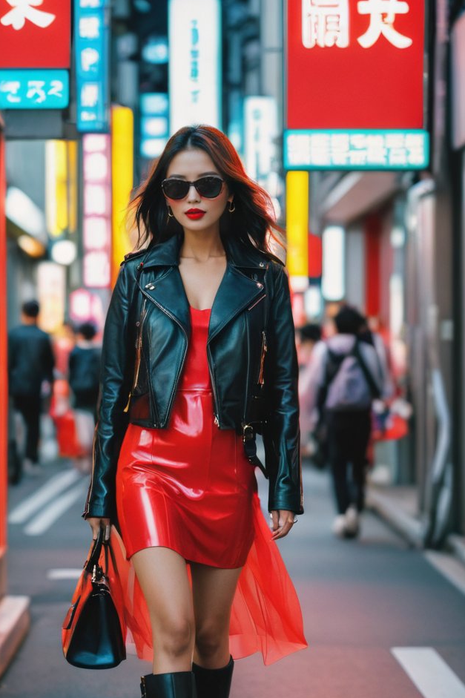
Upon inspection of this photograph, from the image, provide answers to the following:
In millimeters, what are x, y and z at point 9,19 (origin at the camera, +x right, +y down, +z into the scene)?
(-1220, -1800, 6009)

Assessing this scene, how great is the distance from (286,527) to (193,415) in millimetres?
487

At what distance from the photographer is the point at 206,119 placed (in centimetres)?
1714

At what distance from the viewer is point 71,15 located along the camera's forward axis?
5.98m

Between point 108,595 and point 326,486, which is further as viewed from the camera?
point 326,486

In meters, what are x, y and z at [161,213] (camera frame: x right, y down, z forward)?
(-0.24, -0.46, 3.76)

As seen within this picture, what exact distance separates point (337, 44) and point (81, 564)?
165 inches

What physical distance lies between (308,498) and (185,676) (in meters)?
9.46

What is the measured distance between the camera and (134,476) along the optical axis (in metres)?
3.36

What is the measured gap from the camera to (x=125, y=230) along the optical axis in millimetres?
3844

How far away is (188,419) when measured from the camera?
11.0ft

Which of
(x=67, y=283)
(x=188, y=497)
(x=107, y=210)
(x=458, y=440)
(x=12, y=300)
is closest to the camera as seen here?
(x=188, y=497)

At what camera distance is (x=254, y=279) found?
3.57 meters

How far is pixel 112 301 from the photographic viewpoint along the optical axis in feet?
11.5

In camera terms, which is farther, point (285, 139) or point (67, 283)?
point (67, 283)

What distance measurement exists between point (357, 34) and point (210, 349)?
366cm

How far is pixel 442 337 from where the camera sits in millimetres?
9133

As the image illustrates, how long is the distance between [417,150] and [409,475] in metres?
7.23

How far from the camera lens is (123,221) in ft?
12.5

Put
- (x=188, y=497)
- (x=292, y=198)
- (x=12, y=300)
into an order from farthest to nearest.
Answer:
(x=12, y=300)
(x=292, y=198)
(x=188, y=497)

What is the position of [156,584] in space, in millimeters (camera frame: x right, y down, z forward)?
(-222, 688, 3238)

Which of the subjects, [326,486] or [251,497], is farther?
[326,486]

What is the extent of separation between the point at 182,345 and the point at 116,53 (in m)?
29.2
